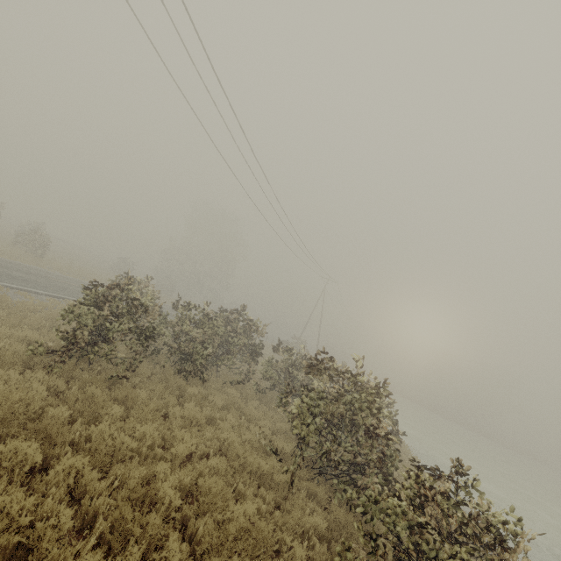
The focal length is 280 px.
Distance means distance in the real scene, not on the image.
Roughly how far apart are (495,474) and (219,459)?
2885cm

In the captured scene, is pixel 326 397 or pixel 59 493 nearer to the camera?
pixel 59 493

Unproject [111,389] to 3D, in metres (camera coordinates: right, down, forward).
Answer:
(-5.12, 3.31, 8.52)

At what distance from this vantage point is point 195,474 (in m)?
6.05

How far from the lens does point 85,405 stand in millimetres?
6422

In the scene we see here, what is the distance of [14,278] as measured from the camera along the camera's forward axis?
14531 millimetres

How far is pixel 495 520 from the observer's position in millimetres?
4406

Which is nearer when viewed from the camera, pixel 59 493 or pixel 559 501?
pixel 59 493

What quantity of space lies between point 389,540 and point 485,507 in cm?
166

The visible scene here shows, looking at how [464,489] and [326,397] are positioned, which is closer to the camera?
[464,489]

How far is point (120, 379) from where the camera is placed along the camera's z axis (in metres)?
8.24

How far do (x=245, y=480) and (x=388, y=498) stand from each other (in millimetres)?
3324

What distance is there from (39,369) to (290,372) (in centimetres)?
868

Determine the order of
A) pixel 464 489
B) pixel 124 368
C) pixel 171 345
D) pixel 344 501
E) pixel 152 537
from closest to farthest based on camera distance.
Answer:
pixel 152 537 < pixel 464 489 < pixel 344 501 < pixel 124 368 < pixel 171 345

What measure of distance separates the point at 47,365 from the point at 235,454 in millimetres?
5414

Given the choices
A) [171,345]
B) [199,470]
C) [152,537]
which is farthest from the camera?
[171,345]

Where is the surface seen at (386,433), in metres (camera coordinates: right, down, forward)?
(2.49, 3.60, 6.61)

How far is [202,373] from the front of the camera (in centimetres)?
1084

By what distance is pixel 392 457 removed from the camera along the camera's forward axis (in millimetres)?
7191

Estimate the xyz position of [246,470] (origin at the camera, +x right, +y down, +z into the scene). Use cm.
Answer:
(-82, 462, 684)

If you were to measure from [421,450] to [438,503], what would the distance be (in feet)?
57.7
